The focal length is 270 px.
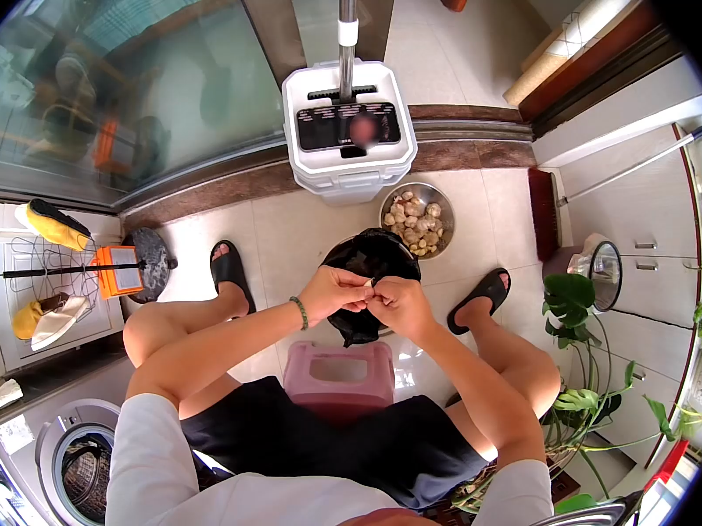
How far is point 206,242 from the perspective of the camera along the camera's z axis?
85.4cm

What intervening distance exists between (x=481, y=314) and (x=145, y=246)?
3.768ft

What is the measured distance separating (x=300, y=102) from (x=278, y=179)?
0.461 m

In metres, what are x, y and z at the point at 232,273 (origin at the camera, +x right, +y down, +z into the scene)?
(-0.374, 0.032, 0.799)

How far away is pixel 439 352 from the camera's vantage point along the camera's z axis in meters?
0.373

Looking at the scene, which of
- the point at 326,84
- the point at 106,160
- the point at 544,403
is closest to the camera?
the point at 544,403

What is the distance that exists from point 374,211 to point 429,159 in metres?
0.271

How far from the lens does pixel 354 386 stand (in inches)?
23.98

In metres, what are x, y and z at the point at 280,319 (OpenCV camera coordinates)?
(-0.097, 0.079, 0.362)

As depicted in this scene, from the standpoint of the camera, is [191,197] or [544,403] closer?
[544,403]

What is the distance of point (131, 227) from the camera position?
80.3 centimetres

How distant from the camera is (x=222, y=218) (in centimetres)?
84.4

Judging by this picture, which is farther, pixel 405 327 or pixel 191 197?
pixel 191 197

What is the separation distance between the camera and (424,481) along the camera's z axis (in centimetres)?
34.3

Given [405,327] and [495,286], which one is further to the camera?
[495,286]

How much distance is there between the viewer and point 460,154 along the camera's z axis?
0.827 meters

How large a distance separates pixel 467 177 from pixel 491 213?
0.498 ft

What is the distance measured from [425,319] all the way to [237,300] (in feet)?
1.925

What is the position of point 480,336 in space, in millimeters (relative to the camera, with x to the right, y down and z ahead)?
(334, 183, 613)

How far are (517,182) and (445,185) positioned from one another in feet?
1.082

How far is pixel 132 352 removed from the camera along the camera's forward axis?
0.295 meters

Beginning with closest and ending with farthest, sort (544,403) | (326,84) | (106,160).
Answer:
(544,403) < (326,84) < (106,160)

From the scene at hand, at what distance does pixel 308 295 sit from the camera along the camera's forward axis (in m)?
0.399
